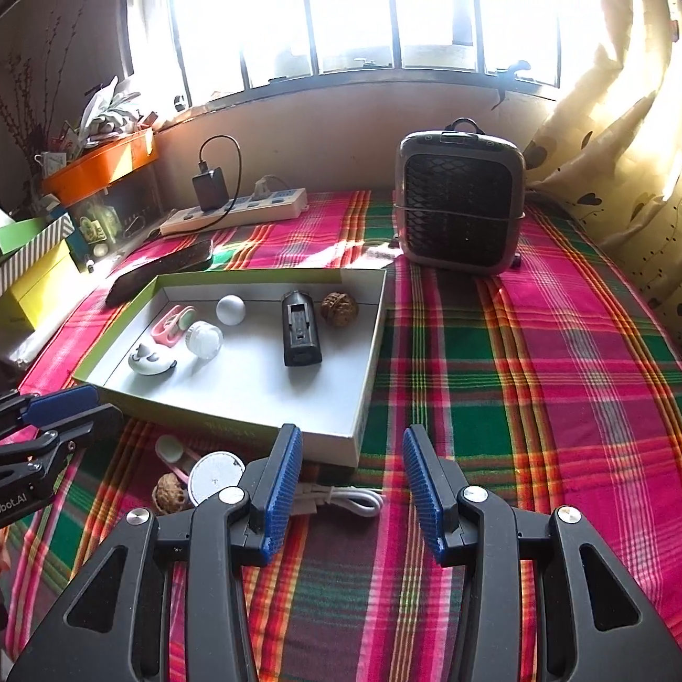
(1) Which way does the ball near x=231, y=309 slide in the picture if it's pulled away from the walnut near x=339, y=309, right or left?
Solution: left
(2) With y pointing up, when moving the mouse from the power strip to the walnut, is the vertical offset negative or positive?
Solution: negative
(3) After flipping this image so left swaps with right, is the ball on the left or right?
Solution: right
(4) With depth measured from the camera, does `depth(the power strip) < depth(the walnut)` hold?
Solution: no
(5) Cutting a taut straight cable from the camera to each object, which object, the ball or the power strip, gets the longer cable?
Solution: the power strip
